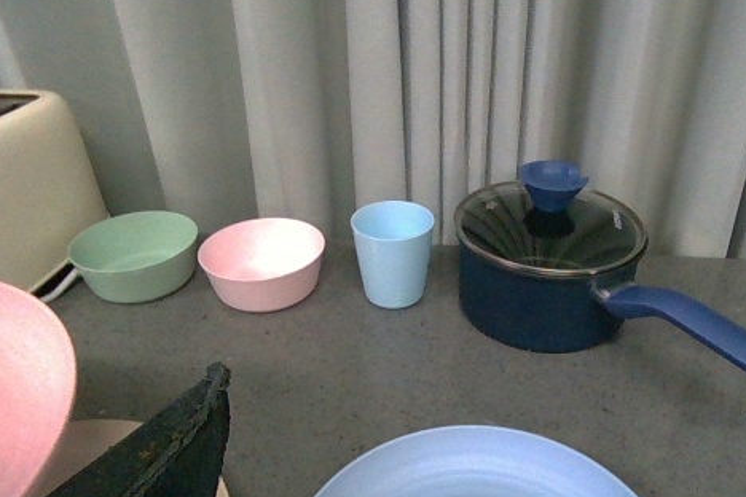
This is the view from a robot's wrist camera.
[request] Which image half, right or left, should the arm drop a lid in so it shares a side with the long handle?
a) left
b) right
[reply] b
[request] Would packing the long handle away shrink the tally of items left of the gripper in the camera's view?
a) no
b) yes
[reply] a
